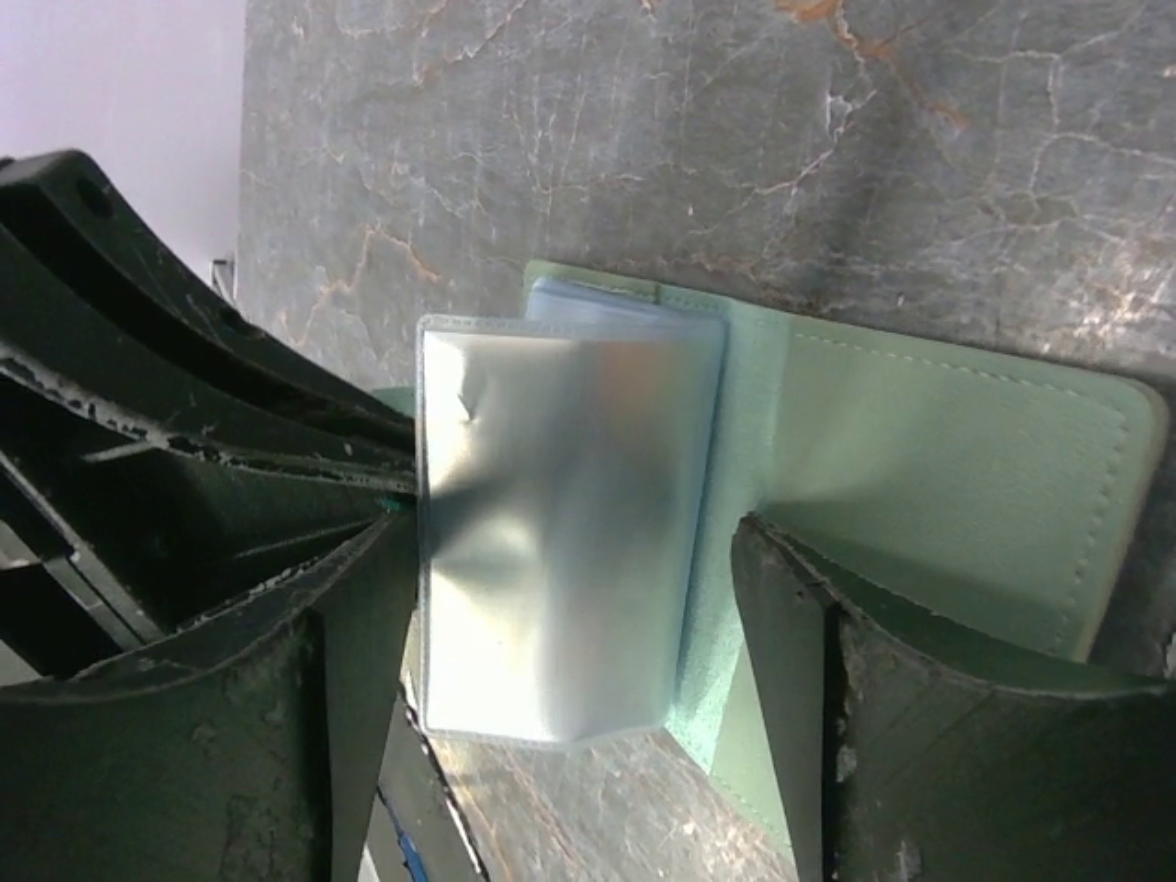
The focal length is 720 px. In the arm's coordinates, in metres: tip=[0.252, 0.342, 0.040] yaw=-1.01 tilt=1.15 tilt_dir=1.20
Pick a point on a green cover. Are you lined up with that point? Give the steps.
Green cover: at (989, 473)
Where the gripper would land if lowered straight down: (583, 527)
Offset right in the picture ≈ 0.068 m
Offset up in the picture ≈ 0.015 m
Picture right, in the arm's axes = (cos(yaw), sin(yaw)) = (cos(-1.01), sin(-1.01)) = (0.532, -0.847)
Picture up, in the arm's axes = (-sin(yaw), cos(yaw)) = (0.847, 0.532)
Move = offset right × picture right + offset up × picture up = 0.068 × (0.532, -0.847) + 0.015 × (0.847, 0.532) = (0.049, -0.050) m
New position = tip + move = (0.252, 0.342) + (0.049, -0.050) = (0.301, 0.292) m
Distance to move = √(0.049² + (-0.050)²) = 0.070 m
Lined up (within 0.02 m)? 0.070 ≥ 0.02, so no
